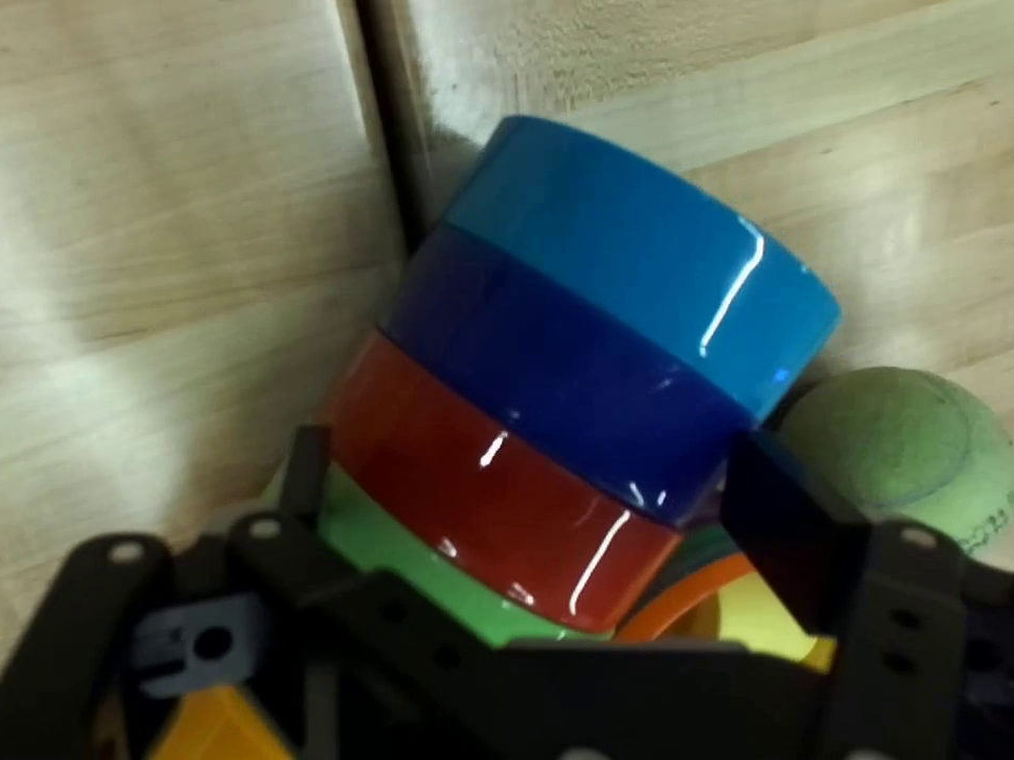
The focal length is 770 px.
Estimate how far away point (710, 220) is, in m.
0.14
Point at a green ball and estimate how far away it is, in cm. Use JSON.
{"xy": [886, 431], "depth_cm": 22.7}
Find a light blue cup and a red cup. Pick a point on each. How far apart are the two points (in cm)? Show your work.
Light blue cup: pixel (567, 202), depth ≈ 14.6 cm
Red cup: pixel (567, 552), depth ≈ 14.7 cm
Offset in the image plane ≈ 6.7 cm
Depth offset = 14.7 - 14.6 = 0.1 cm
Straight-line distance = √(offset in the image plane² + depth offset²) = √(6.7² + 0.1²) = 6.7 cm
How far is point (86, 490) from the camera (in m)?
0.21
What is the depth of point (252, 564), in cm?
10.8
